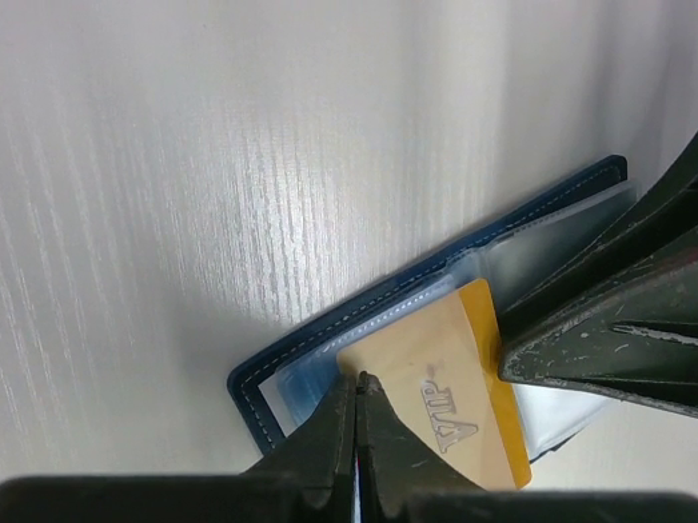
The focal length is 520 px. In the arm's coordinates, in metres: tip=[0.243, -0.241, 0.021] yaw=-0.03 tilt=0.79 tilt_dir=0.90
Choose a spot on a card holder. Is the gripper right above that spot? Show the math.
Card holder: at (434, 276)
Spot straight below the gripper: (339, 376)
Error right in the image ~ 0.031 m
Error up in the image ~ 0.028 m
Image right, in the arm's axes = (cos(yaw), sin(yaw)) = (cos(-0.03), sin(-0.03)) = (1.000, -0.030)
Image up, in the arm's axes = (-sin(yaw), cos(yaw)) = (0.030, 1.000)
Move = error right * image right + error up * image up = 0.031 * (1.000, -0.030) + 0.028 * (0.030, 1.000) = (0.032, 0.027) m
Target = tip + move = (0.243, -0.241) + (0.032, 0.027) = (0.275, -0.214) m
Length of the move = sqrt(0.032**2 + 0.027**2) = 0.042 m
Lined up (within 0.02 m)? 0.042 >= 0.02, so no
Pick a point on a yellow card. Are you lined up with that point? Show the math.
Yellow card: at (434, 359)
Spot straight below the gripper: (339, 376)
Error right in the image ~ 0.027 m
Error up in the image ~ 0.004 m
Image right, in the arm's axes = (cos(yaw), sin(yaw)) = (cos(-0.03), sin(-0.03)) = (1.000, -0.030)
Image up, in the arm's axes = (-sin(yaw), cos(yaw)) = (0.030, 1.000)
Move = error right * image right + error up * image up = 0.027 * (1.000, -0.030) + 0.004 * (0.030, 1.000) = (0.027, 0.003) m
Target = tip + move = (0.243, -0.241) + (0.027, 0.003) = (0.270, -0.238) m
Length of the move = sqrt(0.027**2 + 0.003**2) = 0.027 m
Lined up (within 0.02 m)? 0.027 >= 0.02, so no
